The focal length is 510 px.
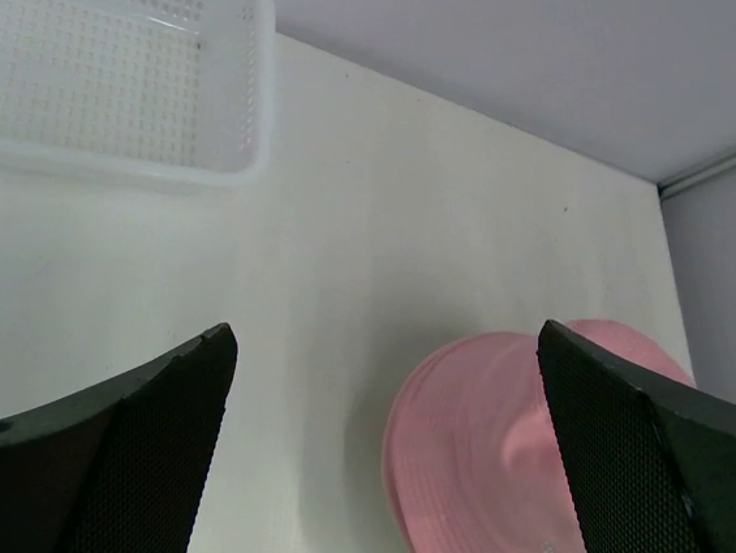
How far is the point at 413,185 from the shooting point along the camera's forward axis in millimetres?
632

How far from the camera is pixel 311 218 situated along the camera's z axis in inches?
21.73

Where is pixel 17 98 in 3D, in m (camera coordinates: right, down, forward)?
(-0.301, -0.153, 0.446)

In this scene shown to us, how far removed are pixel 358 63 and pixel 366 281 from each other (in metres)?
0.298

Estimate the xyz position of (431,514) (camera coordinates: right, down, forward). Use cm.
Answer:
(4.7, 17.3, 36.8)

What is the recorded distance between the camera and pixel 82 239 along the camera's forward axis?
44.2 centimetres

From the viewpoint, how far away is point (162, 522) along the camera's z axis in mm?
103

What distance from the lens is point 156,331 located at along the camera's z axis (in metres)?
0.448

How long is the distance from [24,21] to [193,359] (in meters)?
0.504

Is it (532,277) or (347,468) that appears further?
(532,277)

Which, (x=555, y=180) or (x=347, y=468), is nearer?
(x=347, y=468)

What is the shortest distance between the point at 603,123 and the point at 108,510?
842 millimetres

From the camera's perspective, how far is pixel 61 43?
47.6 cm

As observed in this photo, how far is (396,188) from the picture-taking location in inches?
24.33

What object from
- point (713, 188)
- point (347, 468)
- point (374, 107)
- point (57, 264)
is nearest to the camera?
point (57, 264)

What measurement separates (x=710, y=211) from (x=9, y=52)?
1.018 m

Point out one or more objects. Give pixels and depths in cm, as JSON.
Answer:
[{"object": "pink hat", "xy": [504, 455], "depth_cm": 33.7}, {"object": "basket", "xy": [113, 77], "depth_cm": 49.0}]

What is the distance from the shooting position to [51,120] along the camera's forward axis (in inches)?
17.84
